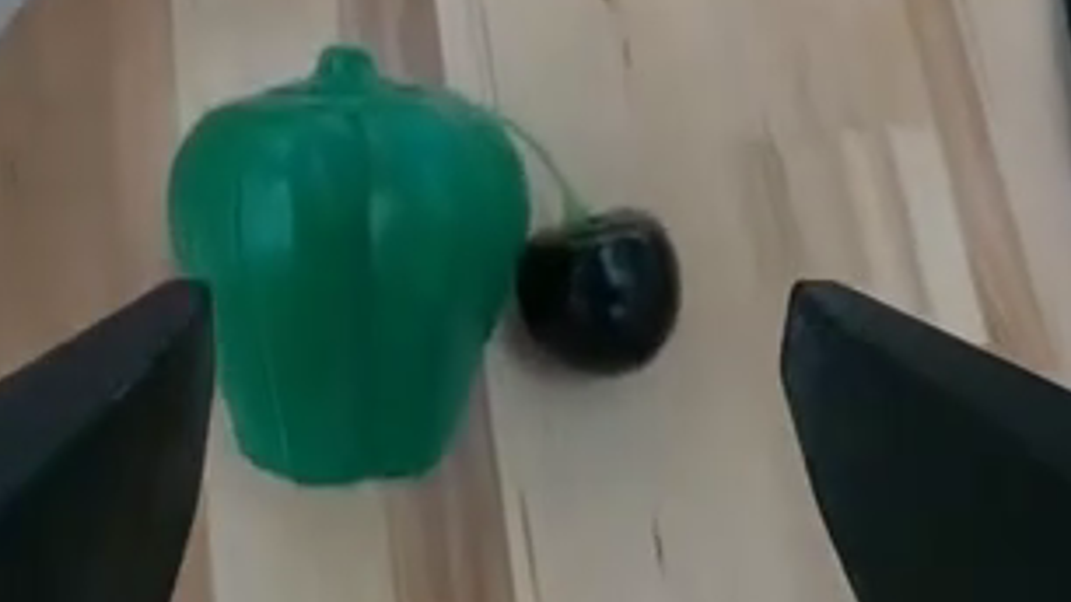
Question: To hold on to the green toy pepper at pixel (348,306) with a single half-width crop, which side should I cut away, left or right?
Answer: Right.

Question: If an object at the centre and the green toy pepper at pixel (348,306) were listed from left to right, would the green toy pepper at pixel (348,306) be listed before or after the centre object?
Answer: Before.

